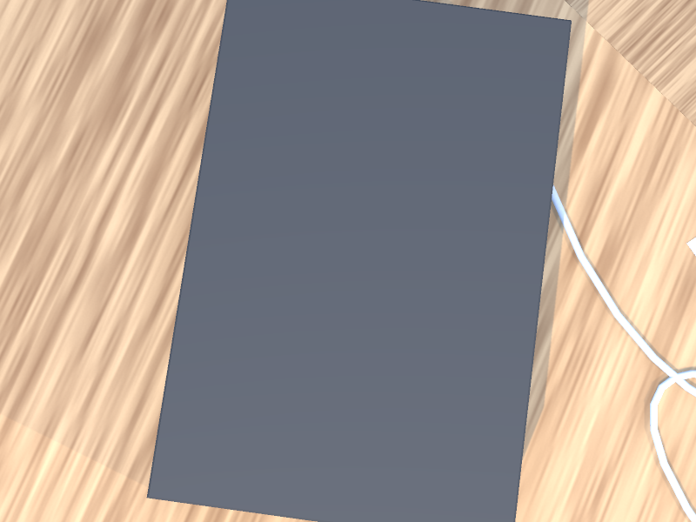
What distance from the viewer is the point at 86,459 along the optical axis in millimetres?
588

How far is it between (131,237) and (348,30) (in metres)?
0.142

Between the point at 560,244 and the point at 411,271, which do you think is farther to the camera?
the point at 560,244

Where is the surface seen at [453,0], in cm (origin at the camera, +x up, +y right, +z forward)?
(12.1, 4.9, 62.7)

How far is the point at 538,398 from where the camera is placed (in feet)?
1.950

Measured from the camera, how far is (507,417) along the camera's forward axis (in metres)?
0.516

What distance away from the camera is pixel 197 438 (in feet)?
1.683

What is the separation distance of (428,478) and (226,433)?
7.8cm

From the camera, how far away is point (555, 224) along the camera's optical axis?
608 millimetres

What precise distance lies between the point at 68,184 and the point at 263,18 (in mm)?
130

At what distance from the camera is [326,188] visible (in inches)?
20.89

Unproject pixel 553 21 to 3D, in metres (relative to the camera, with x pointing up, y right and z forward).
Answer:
(0.096, 0.083, 0.544)

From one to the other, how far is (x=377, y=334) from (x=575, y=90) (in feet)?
0.566

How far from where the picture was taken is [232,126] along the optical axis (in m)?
0.535

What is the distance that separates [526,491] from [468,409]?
89 millimetres

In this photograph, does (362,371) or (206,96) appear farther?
(206,96)

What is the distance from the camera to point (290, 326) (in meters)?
0.521

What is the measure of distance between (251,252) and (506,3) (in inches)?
7.46

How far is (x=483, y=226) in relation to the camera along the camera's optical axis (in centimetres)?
52.9

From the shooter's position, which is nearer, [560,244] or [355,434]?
[355,434]

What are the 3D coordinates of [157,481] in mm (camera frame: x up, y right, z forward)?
(-83, -72, 510)
